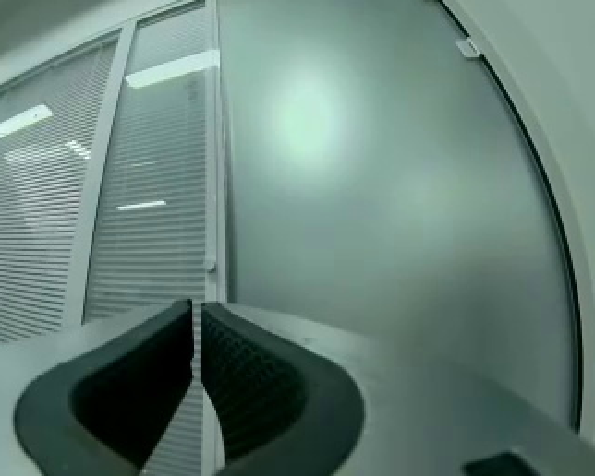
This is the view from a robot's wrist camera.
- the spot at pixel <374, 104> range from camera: 30.8 inches
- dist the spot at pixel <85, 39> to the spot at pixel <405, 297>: 70.3 inches
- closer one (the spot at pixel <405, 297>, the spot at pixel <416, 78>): the spot at pixel <405, 297>
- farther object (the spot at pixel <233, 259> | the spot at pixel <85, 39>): the spot at pixel <85, 39>
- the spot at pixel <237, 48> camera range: 33.5 inches
